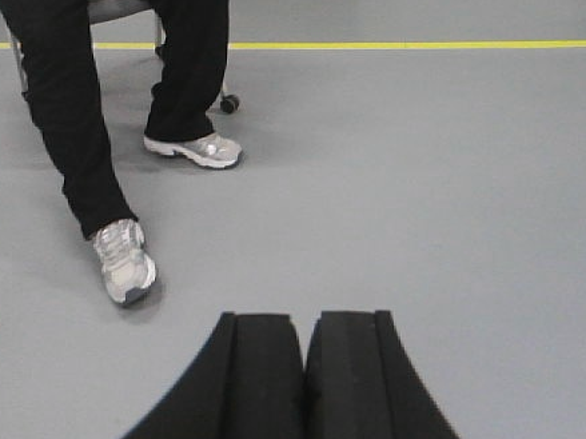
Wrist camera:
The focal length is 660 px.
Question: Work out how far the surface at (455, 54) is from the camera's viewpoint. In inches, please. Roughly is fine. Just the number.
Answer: 87

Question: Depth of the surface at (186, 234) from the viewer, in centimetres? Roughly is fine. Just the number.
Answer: 157

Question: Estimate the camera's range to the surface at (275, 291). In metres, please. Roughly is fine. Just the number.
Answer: 1.39

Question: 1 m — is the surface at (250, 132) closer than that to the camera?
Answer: No.

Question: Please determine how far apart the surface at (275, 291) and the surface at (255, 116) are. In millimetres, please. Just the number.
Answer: 762

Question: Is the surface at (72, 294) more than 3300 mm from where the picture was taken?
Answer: No.

